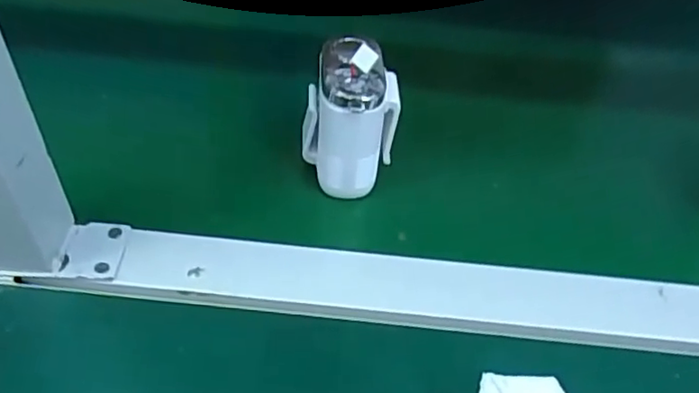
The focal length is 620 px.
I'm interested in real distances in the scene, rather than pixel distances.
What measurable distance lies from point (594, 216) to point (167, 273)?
0.488 metres

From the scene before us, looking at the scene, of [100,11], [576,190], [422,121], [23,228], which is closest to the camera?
[23,228]

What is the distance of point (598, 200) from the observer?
0.672 metres

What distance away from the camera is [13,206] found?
0.301m

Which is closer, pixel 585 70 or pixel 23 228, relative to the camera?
pixel 23 228

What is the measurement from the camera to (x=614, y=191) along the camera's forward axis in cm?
66.6

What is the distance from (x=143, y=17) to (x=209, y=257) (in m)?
0.269

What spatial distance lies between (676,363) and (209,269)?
0.857 feet

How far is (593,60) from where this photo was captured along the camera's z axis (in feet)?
2.427

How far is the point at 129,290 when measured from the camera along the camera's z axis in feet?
1.102

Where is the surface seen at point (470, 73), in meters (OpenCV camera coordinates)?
(0.150, -0.152, 0.765)

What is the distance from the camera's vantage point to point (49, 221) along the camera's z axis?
33.5 cm

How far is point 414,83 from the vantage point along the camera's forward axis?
766 mm

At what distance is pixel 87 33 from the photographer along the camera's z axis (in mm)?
489

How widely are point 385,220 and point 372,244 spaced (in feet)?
0.120

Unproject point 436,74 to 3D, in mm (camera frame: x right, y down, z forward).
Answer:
(108, -151, 768)

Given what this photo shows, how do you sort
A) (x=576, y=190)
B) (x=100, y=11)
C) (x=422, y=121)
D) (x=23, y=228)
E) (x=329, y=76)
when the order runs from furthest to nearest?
(x=422, y=121) > (x=576, y=190) > (x=100, y=11) > (x=329, y=76) > (x=23, y=228)

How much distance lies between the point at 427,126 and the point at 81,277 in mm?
525

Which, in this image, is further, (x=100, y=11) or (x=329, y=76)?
(x=100, y=11)

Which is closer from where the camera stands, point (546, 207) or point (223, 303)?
point (223, 303)

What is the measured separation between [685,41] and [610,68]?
8.2 centimetres

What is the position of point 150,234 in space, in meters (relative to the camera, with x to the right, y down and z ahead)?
(-0.117, 0.023, 0.364)

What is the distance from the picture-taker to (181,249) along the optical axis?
35.6 centimetres
